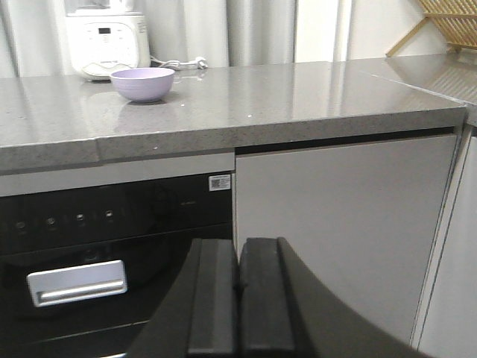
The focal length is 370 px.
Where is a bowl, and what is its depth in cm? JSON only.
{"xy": [147, 83], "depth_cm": 74.5}
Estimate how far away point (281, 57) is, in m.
1.27
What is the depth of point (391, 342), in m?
0.07
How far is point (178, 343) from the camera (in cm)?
7.0
